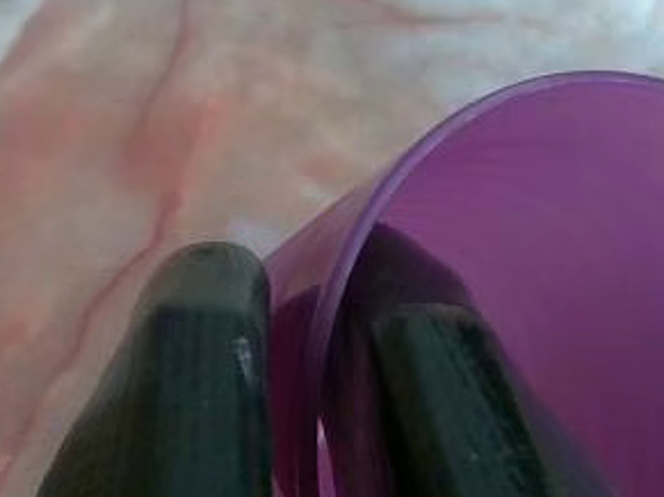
**Question:** Measure how far the cup at pixel x=619, y=327 and the surface at x=74, y=181 are from each other. (Unit: cm)
**Answer:** 10.9 cm

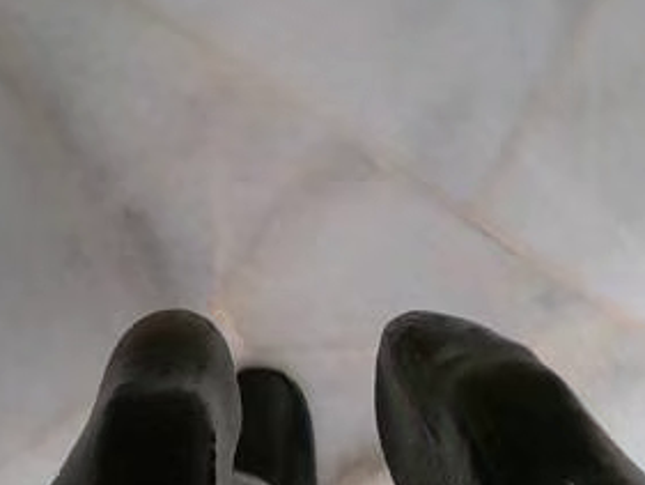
**Question:** Measure how far the floor at pixel x=618, y=40 and the surface at x=366, y=281 are from each other. (Unit: cm)
**Answer:** 24.2 cm

